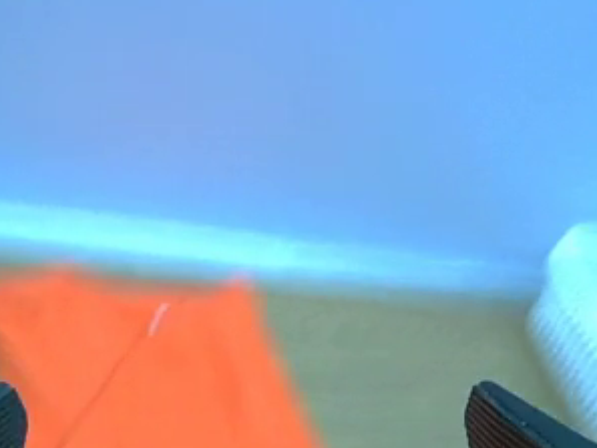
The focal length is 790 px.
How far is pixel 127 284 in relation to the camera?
68.3 cm

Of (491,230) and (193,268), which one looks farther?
(491,230)

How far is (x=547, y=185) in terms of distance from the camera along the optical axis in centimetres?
83.1

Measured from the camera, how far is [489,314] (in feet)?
2.870

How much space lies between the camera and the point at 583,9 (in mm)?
691

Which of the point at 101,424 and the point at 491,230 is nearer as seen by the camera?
the point at 101,424

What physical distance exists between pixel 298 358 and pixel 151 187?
0.200 m

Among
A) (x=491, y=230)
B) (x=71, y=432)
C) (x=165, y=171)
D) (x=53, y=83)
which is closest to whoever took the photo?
(x=71, y=432)

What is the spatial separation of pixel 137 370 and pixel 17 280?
12.8cm

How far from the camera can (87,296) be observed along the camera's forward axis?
0.648 meters

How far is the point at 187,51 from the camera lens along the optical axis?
0.621 meters

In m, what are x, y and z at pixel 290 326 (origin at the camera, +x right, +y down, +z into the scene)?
(-0.008, 0.096, 0.727)

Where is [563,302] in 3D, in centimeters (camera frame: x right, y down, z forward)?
(26.9, 8.1, 80.2)

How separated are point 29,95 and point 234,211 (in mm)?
216

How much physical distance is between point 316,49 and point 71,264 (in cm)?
27.4

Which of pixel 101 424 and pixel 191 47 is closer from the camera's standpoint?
pixel 101 424

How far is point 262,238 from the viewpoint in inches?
30.47

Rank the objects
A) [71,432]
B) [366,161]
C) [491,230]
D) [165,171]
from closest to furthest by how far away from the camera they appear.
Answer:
[71,432] < [165,171] < [366,161] < [491,230]

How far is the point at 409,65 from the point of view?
0.684 metres

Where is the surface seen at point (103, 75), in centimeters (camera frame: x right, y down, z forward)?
(-15.1, -11.3, 61.5)

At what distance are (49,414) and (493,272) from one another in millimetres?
541

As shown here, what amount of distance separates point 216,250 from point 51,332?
200mm

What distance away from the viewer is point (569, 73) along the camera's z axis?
2.413 feet
